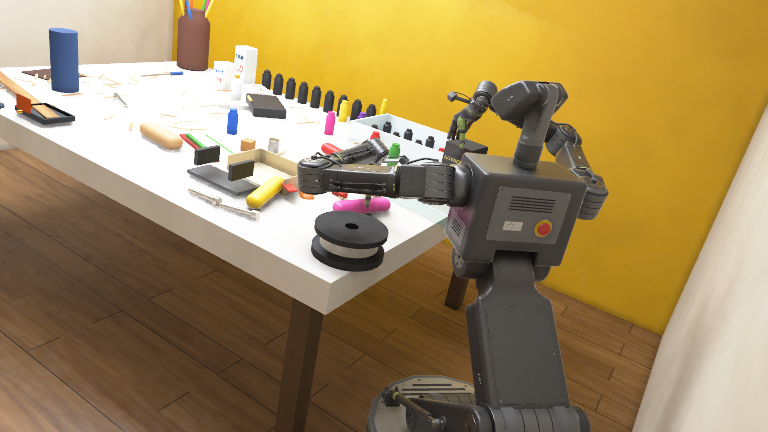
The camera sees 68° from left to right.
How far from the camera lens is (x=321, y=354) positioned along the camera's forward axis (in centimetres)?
238.6

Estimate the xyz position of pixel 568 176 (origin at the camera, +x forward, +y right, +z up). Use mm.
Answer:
(1448, 465, 100)

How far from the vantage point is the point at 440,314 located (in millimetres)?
2836

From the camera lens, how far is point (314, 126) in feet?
9.131

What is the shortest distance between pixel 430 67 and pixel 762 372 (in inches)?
114.37

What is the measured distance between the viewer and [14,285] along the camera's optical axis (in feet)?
7.979

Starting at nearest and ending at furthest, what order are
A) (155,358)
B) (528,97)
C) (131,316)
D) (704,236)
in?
(528,97) → (155,358) → (131,316) → (704,236)

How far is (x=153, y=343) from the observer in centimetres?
225.9

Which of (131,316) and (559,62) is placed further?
(559,62)

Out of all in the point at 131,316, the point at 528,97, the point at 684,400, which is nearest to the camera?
the point at 684,400

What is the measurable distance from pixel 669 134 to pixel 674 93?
0.195 metres

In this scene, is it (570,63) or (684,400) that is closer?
(684,400)

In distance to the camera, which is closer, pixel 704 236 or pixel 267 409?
pixel 267 409

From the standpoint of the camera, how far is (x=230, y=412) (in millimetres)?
2005

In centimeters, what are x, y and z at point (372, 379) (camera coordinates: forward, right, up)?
(230.1, -4.6, -65.5)

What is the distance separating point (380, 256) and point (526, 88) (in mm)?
603

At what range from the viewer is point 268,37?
3.941 m

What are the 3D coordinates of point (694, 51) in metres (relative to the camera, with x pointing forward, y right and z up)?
(2.641, 1.429, 0.757)

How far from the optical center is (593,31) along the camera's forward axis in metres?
2.846

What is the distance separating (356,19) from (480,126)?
40.83 inches

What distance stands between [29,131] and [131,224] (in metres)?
1.078

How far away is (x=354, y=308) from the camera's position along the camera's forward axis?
2.745 metres

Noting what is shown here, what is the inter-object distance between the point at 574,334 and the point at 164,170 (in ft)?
6.855
